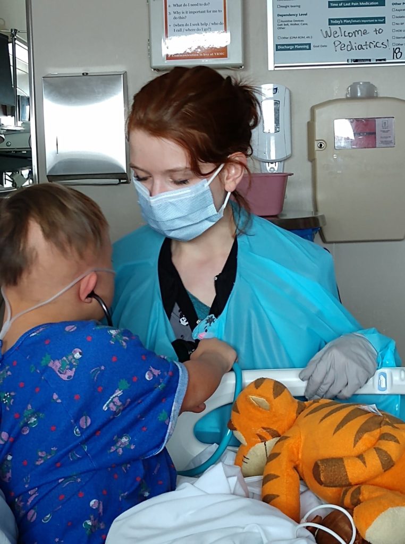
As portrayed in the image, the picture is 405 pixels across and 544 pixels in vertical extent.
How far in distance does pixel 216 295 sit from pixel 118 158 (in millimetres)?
1489

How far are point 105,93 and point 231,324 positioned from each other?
1.70 m

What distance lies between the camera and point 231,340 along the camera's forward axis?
1.38 m

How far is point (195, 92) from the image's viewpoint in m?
1.38

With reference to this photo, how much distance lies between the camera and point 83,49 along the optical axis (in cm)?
277

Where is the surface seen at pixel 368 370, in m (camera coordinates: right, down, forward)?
(0.31, 0.18, 1.19)

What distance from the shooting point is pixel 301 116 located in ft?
9.09

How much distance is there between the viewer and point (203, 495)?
0.90 m

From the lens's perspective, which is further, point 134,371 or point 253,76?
point 253,76

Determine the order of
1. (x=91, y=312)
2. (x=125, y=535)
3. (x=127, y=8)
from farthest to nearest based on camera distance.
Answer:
1. (x=127, y=8)
2. (x=91, y=312)
3. (x=125, y=535)

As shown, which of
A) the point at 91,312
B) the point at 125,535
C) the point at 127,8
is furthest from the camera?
the point at 127,8

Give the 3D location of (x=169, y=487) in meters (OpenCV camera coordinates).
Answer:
(-0.05, 0.35, 1.03)

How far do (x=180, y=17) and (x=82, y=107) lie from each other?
57 centimetres

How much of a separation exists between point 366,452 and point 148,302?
68cm

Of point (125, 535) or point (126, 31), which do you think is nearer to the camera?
point (125, 535)

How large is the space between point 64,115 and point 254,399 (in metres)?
2.03

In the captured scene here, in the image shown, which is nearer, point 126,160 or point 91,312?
point 91,312

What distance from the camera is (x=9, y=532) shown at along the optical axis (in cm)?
83

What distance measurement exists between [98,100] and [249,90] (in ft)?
4.63

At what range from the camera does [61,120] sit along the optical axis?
277 cm

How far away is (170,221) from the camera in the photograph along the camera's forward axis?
1.44 metres

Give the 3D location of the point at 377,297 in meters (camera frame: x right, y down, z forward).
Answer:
(0.78, 0.12, 2.84)

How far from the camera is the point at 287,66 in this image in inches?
108
